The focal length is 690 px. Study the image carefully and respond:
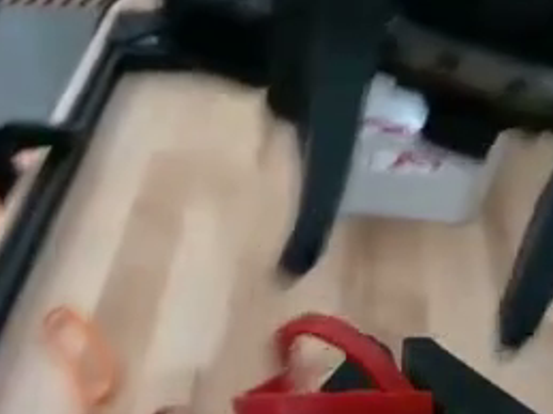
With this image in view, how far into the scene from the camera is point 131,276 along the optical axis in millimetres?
481

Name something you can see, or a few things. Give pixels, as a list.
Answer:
- red rubber band (334, 387)

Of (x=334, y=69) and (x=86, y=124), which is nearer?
(x=334, y=69)

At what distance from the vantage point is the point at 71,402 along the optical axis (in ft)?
1.344

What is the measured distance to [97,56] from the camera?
656mm

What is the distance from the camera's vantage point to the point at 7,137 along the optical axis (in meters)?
0.548

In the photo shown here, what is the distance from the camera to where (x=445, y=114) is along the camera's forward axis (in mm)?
204

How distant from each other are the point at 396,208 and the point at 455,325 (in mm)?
102

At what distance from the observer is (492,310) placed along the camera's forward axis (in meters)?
0.442

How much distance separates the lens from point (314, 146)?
0.484ft

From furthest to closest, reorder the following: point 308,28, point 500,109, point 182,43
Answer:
point 182,43 → point 500,109 → point 308,28

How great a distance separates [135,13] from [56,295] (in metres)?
0.343

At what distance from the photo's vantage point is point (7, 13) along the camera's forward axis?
100.15 inches

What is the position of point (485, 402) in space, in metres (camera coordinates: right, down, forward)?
(0.024, 0.023, 0.078)

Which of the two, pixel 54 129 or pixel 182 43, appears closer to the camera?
pixel 182 43

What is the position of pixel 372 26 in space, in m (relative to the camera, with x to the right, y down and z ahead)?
(0.023, -0.041, 0.161)

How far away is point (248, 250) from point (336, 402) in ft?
1.368

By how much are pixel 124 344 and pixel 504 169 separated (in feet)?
1.050
